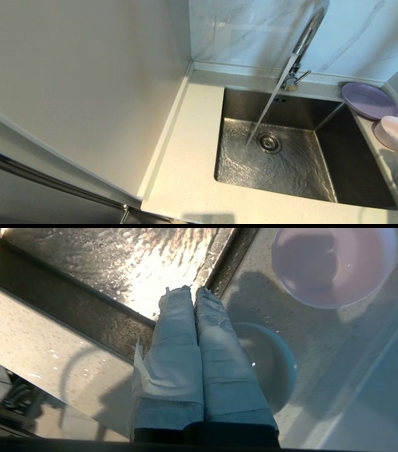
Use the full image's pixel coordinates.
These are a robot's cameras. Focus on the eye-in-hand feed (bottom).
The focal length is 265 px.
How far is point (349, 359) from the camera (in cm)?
31.5
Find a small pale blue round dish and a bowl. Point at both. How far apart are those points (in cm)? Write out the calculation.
Small pale blue round dish: at (271, 367), depth ≈ 32.7 cm
Bowl: at (333, 246), depth ≈ 30.3 cm
Offset across the image ≈ 15.8 cm
Depth offset = 32.7 − 30.3 = 2.4 cm
Distance = √(offset across the image² + depth offset²) = √(15.8² + 2.4²) = 16.0 cm
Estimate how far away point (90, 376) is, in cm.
36.9
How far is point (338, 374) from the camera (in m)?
0.320
